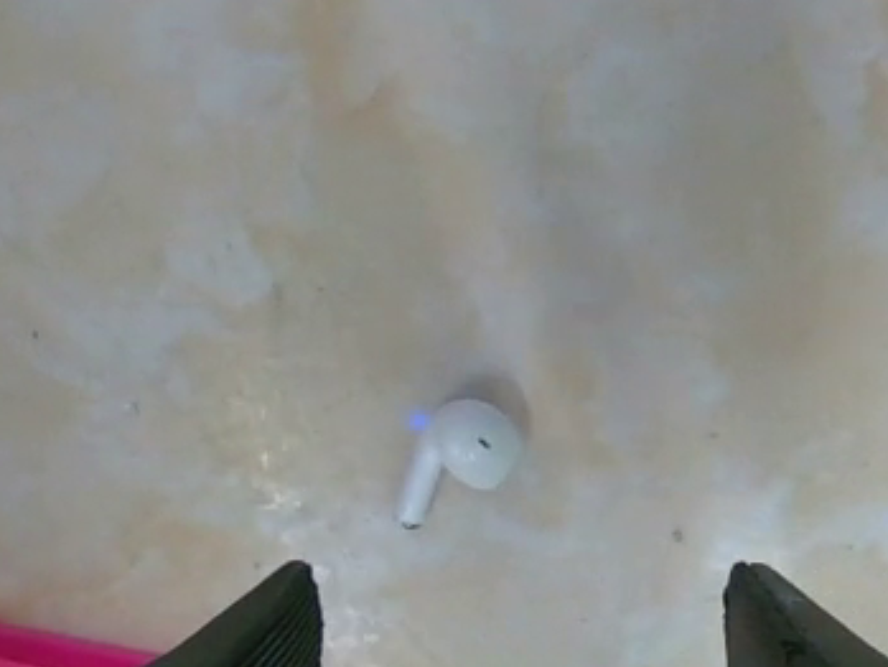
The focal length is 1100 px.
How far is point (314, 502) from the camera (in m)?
0.23
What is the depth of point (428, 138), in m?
0.20
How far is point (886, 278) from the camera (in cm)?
20.3
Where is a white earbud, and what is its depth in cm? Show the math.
Position in the image: (471, 439)
Endpoints: (405, 479), (513, 423)
Span in the image = √((513 - 405)² + (479 - 423)²) = 122 px
Physical span ≈ 2.5 cm
Depth = focal length · physical span / span in the image = 1100 · 2.5 / 122 = 22.5 cm
